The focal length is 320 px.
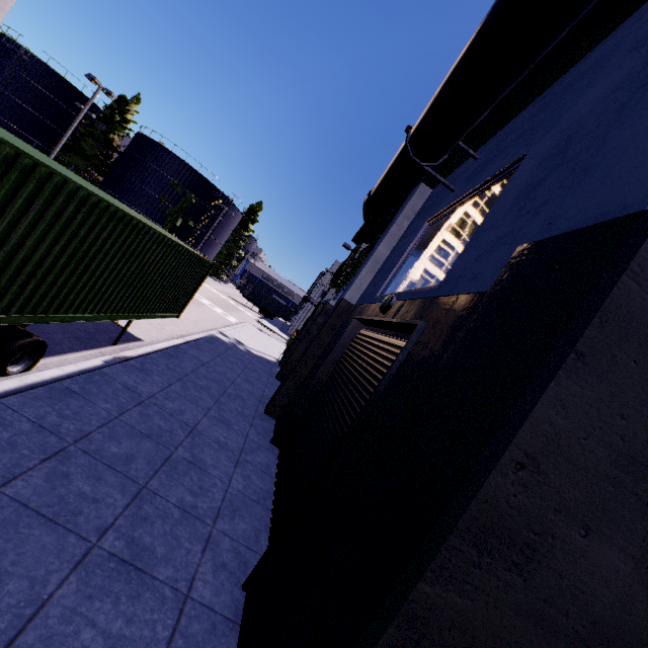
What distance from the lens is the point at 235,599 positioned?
4.25m

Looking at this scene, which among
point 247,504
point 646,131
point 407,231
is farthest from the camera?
point 407,231

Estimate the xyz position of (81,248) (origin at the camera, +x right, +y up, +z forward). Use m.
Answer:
(-3.99, 1.24, 5.34)

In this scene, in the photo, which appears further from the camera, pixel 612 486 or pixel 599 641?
pixel 599 641

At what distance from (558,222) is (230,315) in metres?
31.0

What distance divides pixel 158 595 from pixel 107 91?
34.9m

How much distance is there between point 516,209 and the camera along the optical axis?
13.8 feet

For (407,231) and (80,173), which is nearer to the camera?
(407,231)

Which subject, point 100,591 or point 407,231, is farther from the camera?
point 407,231

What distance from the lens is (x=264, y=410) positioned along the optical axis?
37.9ft

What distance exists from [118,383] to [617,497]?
8.33 m

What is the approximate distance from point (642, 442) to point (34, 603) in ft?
15.9

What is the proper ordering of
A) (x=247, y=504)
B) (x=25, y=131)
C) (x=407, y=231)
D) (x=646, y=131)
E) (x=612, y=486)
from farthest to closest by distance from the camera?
(x=25, y=131) → (x=407, y=231) → (x=247, y=504) → (x=646, y=131) → (x=612, y=486)

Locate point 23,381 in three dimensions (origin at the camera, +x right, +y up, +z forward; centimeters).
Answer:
(-505, -96, 545)

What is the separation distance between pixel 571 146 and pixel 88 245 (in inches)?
283

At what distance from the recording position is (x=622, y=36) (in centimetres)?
458

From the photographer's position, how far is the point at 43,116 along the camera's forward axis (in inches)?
1729

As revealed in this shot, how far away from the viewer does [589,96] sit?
431 centimetres

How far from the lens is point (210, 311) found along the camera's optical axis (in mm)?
26031

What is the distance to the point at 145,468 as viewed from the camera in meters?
5.40

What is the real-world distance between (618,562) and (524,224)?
329 centimetres

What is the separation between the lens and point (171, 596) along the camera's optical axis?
3.79m

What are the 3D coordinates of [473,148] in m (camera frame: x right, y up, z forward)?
(4.04, 4.76, 8.77)
